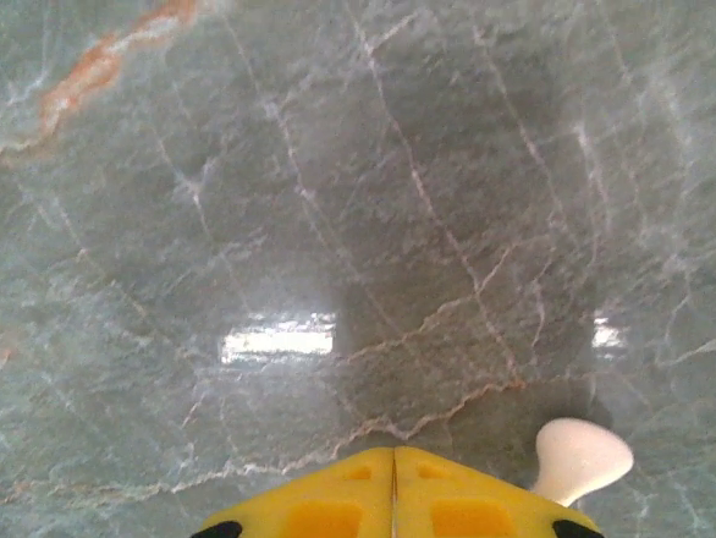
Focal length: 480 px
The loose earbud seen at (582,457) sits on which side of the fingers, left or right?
Confirmed: right.

